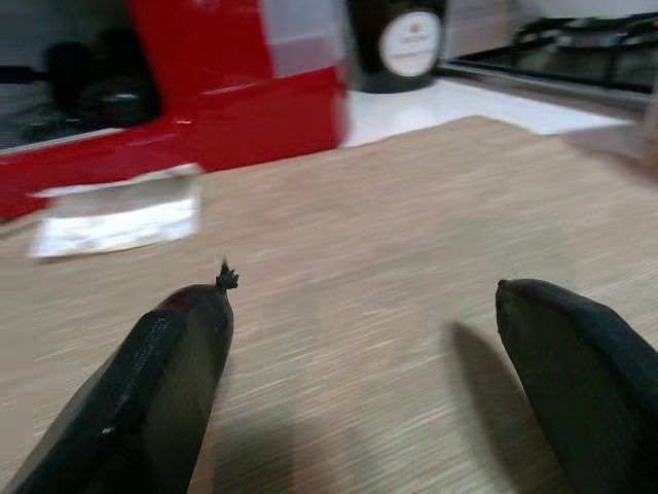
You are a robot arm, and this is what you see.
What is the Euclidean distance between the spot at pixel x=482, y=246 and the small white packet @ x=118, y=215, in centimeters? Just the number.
17.0
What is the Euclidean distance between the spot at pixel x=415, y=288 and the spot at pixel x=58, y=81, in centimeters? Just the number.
36.5
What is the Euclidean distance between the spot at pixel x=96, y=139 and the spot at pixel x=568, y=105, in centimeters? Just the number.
31.5
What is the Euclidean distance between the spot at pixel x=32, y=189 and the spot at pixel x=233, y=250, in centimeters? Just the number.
14.2
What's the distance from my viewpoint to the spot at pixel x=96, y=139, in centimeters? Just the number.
24.4
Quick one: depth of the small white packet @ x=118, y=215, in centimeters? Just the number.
20.7
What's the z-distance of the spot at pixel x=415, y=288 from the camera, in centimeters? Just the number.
13.8
